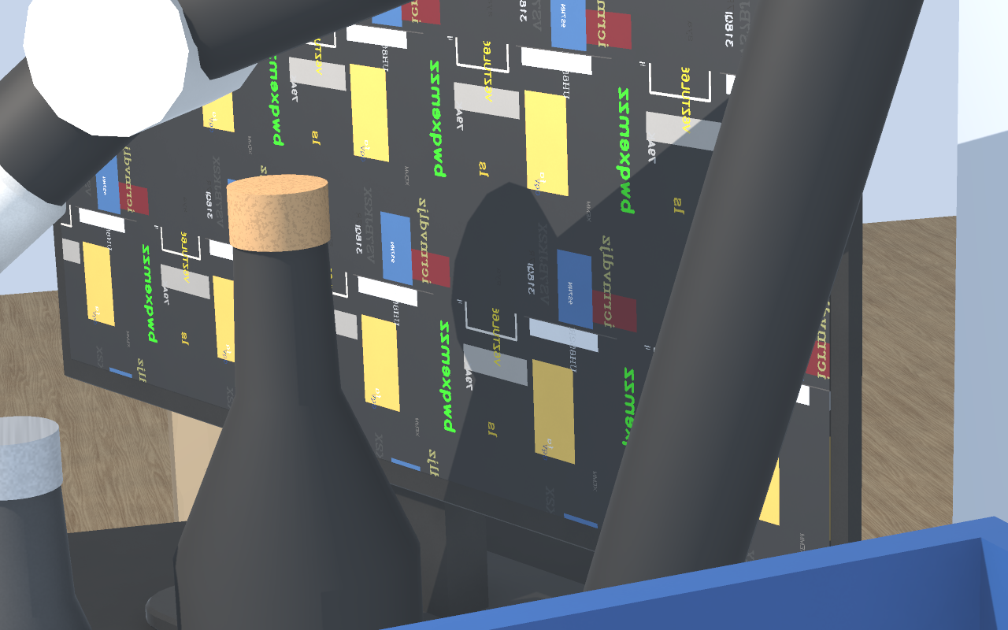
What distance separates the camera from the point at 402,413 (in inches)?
47.33

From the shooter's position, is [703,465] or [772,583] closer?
[772,583]

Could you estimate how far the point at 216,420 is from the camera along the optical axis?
1.321m

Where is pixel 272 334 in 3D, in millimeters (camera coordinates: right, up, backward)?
(-68, -6, -766)

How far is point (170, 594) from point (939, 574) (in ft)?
2.124

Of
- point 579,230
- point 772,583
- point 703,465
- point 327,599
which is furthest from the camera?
point 579,230

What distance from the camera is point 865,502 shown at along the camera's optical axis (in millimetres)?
3702

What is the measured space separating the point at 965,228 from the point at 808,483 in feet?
1.605

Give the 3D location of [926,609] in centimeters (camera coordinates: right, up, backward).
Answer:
(11.2, -7.8, -68.8)

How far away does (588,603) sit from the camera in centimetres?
65.2

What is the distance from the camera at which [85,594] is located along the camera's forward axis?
4.271ft

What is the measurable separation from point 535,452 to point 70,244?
36.8cm

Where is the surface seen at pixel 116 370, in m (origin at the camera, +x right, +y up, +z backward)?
(-0.206, -0.030, -1.381)

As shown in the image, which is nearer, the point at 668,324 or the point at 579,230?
the point at 668,324

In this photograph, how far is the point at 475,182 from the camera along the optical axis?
1.132 metres

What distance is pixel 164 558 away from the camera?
1.349 m

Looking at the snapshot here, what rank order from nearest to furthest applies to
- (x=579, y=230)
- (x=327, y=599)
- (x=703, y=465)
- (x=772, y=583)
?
1. (x=772, y=583)
2. (x=327, y=599)
3. (x=703, y=465)
4. (x=579, y=230)

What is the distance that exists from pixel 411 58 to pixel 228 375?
0.233 metres

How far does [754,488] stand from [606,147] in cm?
23.6

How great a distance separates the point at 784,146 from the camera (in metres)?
0.825

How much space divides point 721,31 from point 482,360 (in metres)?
0.217

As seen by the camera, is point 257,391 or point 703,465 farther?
point 703,465

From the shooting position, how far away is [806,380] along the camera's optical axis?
100.7 cm
